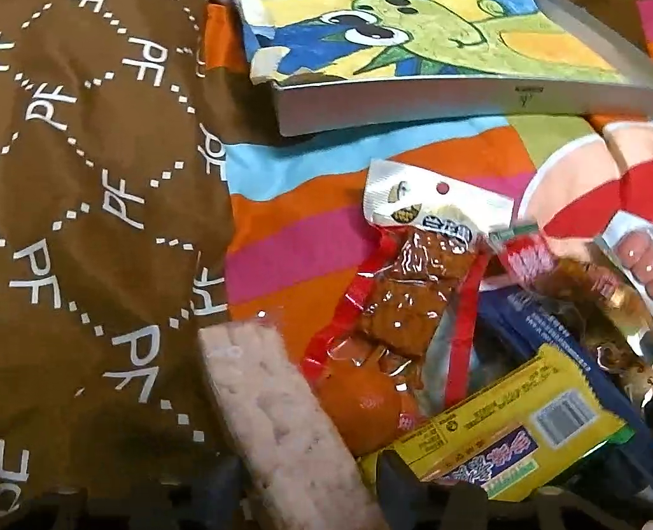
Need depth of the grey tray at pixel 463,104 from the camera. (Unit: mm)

289 mm

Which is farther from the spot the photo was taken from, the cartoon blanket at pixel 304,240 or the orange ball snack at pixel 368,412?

the cartoon blanket

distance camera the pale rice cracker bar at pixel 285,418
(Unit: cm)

15.9 cm

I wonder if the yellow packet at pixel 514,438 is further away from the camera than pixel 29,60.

nope

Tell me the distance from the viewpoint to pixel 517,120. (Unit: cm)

30.4 cm

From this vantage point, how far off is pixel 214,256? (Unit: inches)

9.5 in

